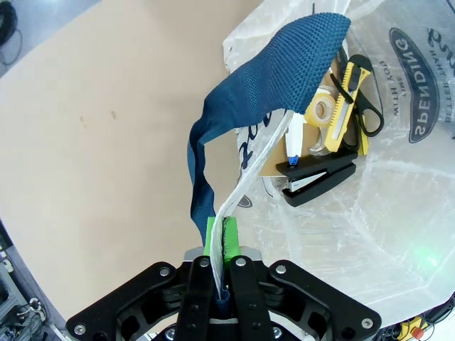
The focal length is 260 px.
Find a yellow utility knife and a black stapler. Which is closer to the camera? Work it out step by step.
Yellow utility knife: pixel (359, 67), depth ≈ 28.6 cm
Black stapler: pixel (316, 173), depth ≈ 32.5 cm
Comparison: 28.6 < 32.5
Closer: yellow utility knife
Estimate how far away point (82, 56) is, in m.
0.332
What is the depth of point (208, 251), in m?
0.123
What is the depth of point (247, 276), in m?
0.102
